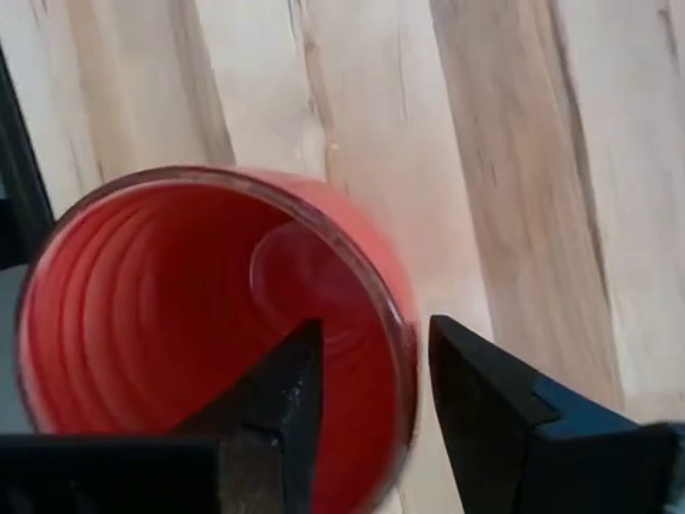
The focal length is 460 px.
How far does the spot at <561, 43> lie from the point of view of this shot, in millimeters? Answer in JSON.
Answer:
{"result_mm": 164}
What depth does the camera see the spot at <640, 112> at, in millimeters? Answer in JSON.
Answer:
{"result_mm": 163}
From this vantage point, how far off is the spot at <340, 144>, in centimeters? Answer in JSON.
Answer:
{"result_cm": 18.4}
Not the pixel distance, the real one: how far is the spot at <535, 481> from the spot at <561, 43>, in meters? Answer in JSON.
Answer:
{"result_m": 0.156}
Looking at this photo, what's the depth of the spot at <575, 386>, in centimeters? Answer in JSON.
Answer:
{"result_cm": 18.5}
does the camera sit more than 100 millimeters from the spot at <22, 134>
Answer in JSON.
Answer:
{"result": true}
